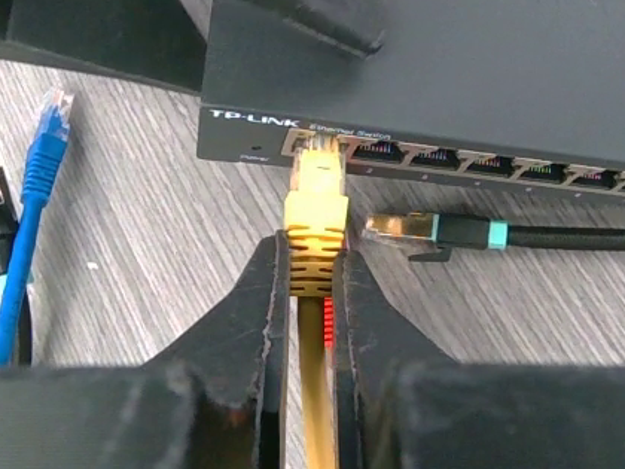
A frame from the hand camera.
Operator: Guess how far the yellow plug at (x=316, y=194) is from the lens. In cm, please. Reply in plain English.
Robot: 14.0 cm or so.
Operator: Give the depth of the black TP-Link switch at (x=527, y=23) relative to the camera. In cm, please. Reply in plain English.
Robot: I'd estimate 15.9 cm.
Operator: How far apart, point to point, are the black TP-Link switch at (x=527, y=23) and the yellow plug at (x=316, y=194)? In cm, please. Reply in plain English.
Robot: ~7.2 cm
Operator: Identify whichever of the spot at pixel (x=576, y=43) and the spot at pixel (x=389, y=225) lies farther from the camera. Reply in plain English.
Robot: Looks like the spot at pixel (x=389, y=225).
